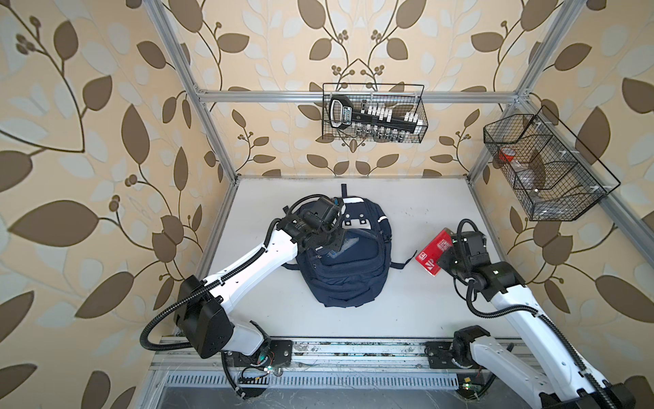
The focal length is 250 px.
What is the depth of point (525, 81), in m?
0.881
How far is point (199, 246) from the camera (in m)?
1.000
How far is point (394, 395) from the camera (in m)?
0.693
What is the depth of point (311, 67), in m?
0.868
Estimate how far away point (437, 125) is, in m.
1.051
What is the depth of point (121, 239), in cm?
65.6
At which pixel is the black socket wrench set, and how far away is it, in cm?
(363, 118), 86.5 cm
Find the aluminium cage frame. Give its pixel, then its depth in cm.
(644, 244), 53.8 cm
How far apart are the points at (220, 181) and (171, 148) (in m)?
0.348
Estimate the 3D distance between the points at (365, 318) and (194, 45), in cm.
106.1
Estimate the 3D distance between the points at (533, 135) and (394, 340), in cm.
81.1
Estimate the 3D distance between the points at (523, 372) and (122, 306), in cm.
93.6
